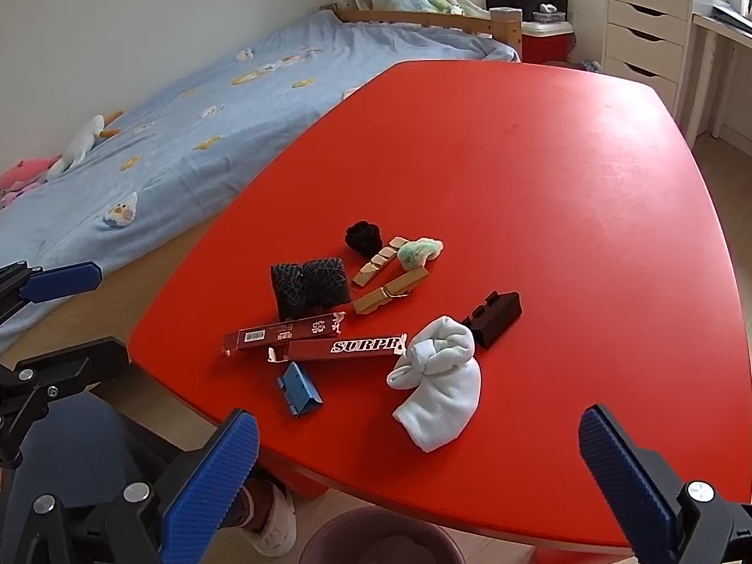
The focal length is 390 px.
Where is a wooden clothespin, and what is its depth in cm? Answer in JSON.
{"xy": [396, 288], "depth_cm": 27.8}
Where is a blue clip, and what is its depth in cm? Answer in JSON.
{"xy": [299, 390], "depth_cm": 23.1}
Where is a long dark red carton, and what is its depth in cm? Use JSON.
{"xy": [323, 325], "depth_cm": 25.7}
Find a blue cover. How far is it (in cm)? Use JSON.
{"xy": [174, 133], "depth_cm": 84.2}
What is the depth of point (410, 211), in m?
0.350
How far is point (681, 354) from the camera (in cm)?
22.2
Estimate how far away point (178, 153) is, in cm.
69.9
